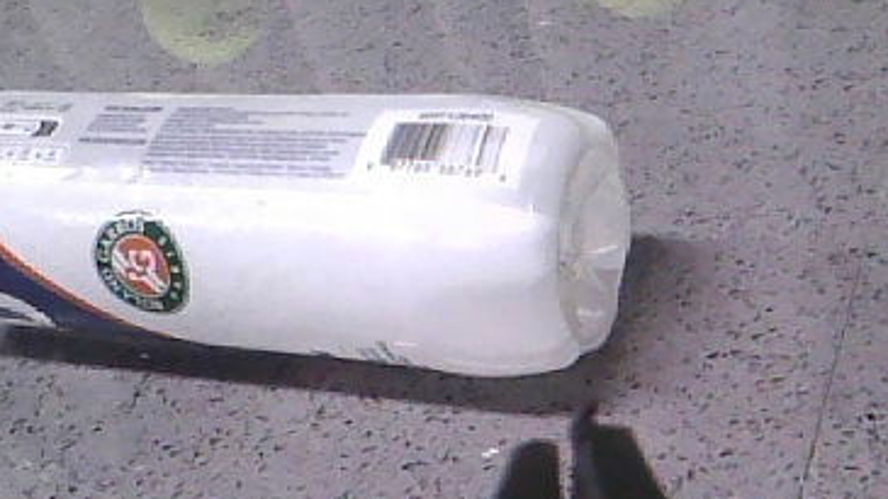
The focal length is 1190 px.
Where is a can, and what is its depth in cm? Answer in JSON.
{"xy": [409, 230], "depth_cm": 28.7}
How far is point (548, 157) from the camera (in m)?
0.284
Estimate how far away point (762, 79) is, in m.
0.431
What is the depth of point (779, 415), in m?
0.299
